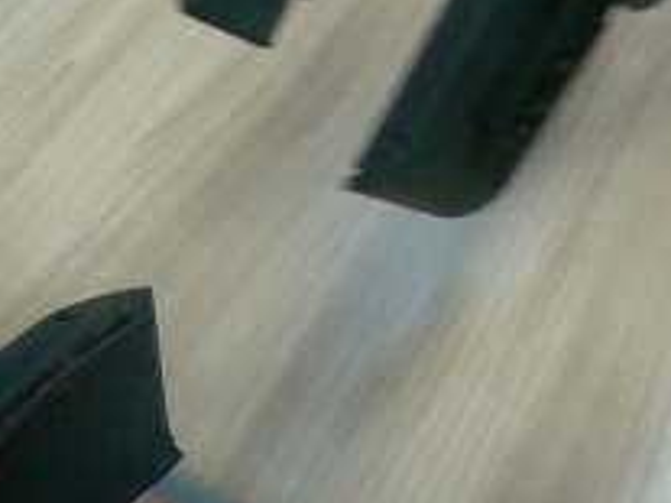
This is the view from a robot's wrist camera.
From this vantage point, how far off is the surface at (484, 374)? Give it in inches. Tell me briefly. Estimated at 8.3 inches.
Do you think the surface at (380, 342) or the surface at (105, 14) is closer to the camera? Tell me briefly. The surface at (380, 342) is nearer.
Need depth of the surface at (196, 173) from the camera. Give it in inches. Tell me briefly. Approximately 10.9 inches.
camera to the surface at (536, 251) distance pls
Give it in inches. Tell me briefly. Approximately 9.1 inches.
Can you tell how far the surface at (435, 394) is from the camera? Give it in inches. Tell me briefly. I'd say 8.4 inches.
Report the depth value at the surface at (179, 368). Give it in inches. Tell me briefly. I'd say 9.3 inches.
